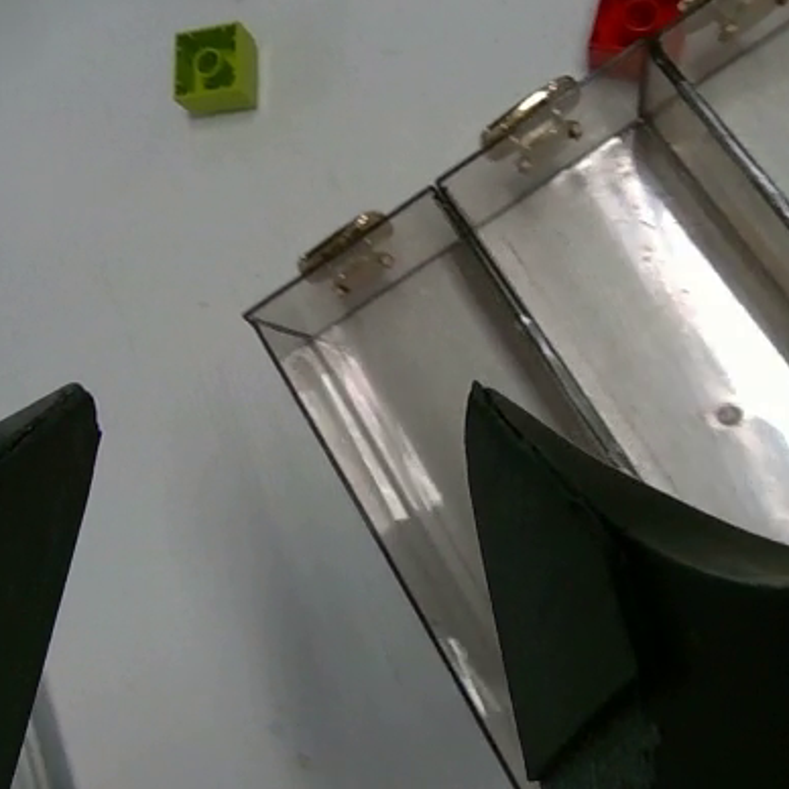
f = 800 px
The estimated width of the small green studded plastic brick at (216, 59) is 36 mm.
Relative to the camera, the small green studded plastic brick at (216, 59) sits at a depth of 355 mm.
